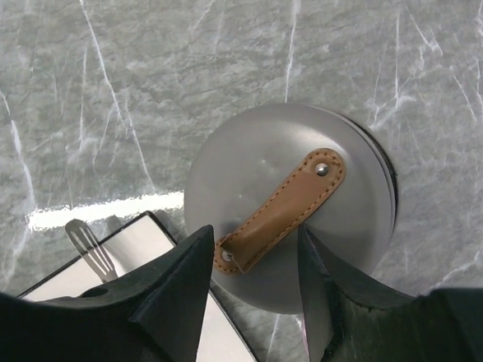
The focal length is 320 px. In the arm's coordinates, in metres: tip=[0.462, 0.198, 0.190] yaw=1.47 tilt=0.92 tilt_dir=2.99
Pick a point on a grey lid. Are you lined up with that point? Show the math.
Grey lid: pixel (253, 151)
Going straight down, the gripper lands at: (253, 235)
Offset right in the image: about 0.000 m
Offset up in the image: about 0.040 m
Image right, in the arm's axes = (cos(yaw), sin(yaw)) = (cos(1.47), sin(1.47)) = (0.101, 0.995)
Image up, in the arm's axes = (-sin(yaw), cos(yaw)) = (-0.995, 0.101)
Move = offset right * image right + offset up * image up = 0.000 * (0.101, 0.995) + 0.040 * (-0.995, 0.101) = (-0.040, 0.004) m
New position = tip + move = (0.462, 0.198) + (-0.040, 0.004) = (0.422, 0.202) m
Length of the move = sqrt((-0.040)^2 + 0.004^2) = 0.040 m
Lined up (within 0.02 m)? 0.040 >= 0.02, so no
